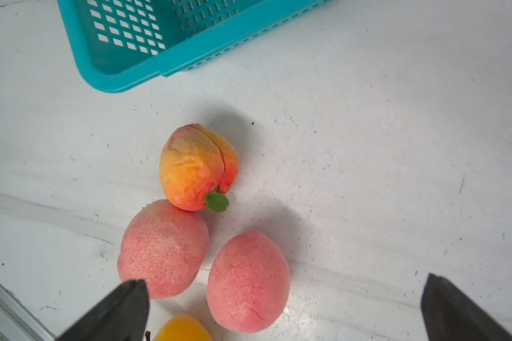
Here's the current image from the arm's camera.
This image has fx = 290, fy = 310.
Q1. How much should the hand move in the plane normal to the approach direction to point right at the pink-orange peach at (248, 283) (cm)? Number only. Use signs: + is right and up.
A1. [-2.8, -11.3]

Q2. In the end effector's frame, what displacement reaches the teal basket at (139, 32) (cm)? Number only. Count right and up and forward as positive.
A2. [-13.9, 4.4, 22.4]

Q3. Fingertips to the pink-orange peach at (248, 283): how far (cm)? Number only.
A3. 14.8

